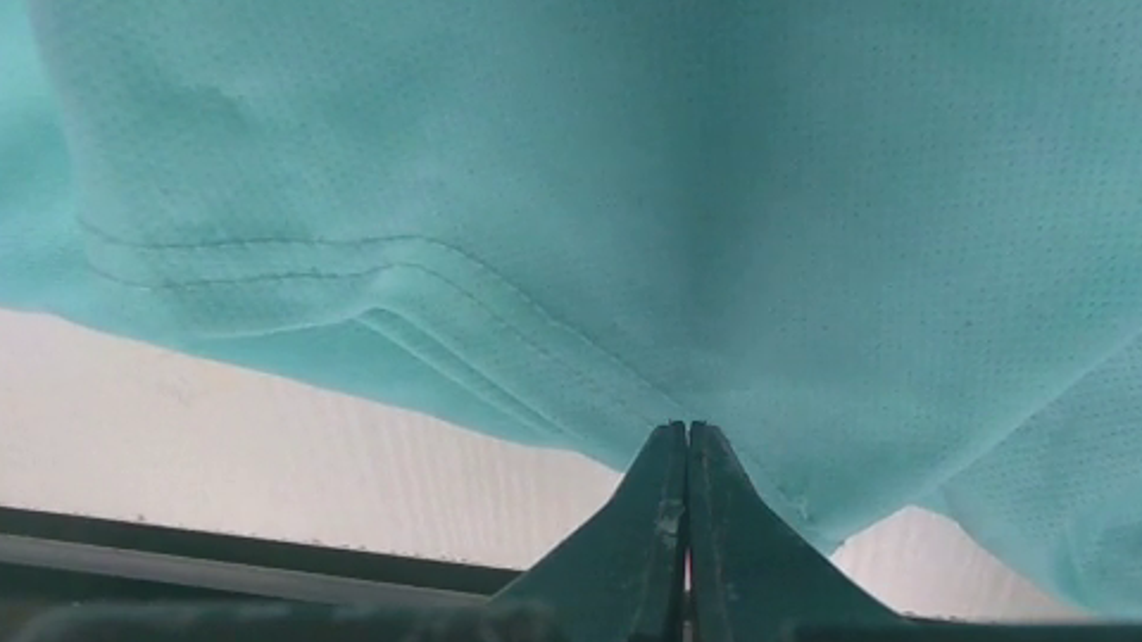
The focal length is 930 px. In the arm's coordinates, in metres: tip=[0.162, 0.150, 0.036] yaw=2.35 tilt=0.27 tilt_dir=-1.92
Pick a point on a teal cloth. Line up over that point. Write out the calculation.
Teal cloth: at (943, 124)
Going straight down, the gripper lands at: (693, 386)
Gap right in the image ≈ 0.034 m
Gap up in the image ≈ 0.050 m
Image right, in the arm's axes = (cos(yaw), sin(yaw)) = (cos(2.35), sin(2.35)) = (-0.703, 0.711)
Image up, in the arm's axes = (-sin(yaw), cos(yaw)) = (-0.711, -0.703)
Move = gap right × image right + gap up × image up = 0.034 × (-0.703, 0.711) + 0.050 × (-0.711, -0.703) = (-0.059, -0.011) m
Goal = tip + move = (0.162, 0.150) + (-0.059, -0.011) = (0.103, 0.139) m
Length of the move = √((-0.059)² + (-0.011)²) = 0.060 m
Lined up before moving (within 0.02 m)? 0.060 ≥ 0.02, so no
